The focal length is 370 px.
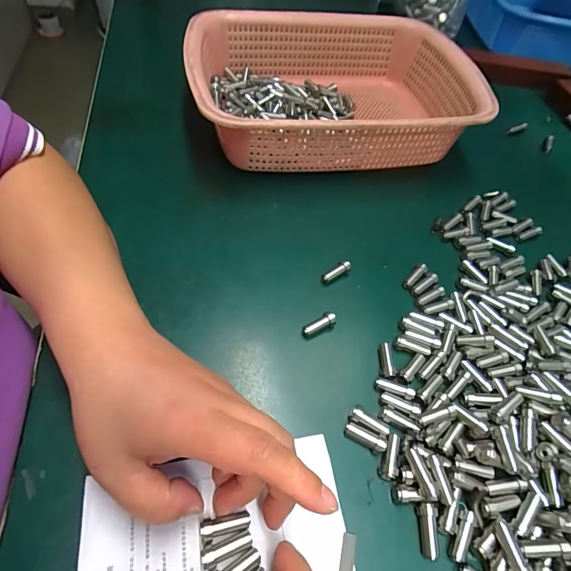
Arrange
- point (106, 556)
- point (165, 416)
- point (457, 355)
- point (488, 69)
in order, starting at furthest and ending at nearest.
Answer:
point (488, 69), point (457, 355), point (106, 556), point (165, 416)

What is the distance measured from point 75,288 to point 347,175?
0.952 ft

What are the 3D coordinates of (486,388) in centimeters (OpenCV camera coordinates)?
(14.5, 7.5, 26.5)

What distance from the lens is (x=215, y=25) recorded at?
41.4 cm

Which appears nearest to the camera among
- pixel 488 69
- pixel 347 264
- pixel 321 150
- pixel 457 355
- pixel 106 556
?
pixel 106 556

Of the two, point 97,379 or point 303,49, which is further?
point 303,49

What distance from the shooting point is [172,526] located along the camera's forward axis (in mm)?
205

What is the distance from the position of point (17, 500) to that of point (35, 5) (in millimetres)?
2566

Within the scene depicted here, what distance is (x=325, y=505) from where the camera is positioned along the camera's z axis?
0.551 feet

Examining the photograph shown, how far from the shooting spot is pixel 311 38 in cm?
44.3

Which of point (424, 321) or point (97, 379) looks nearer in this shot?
point (97, 379)

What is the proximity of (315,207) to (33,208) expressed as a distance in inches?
9.30

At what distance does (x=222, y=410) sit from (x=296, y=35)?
0.441 m

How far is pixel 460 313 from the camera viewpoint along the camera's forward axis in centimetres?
30.2

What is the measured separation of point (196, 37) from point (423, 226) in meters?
0.298

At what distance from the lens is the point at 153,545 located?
0.199 metres

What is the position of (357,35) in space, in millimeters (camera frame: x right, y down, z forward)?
(88, -304, 449)

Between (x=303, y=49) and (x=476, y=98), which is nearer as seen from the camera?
(x=476, y=98)

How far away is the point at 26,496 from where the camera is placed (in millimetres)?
207

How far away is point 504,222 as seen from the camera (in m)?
0.371

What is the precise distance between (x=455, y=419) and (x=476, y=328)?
0.081m

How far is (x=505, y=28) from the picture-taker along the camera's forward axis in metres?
0.557

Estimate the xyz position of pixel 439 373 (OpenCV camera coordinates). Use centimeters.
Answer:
(11.3, 6.4, 26.9)
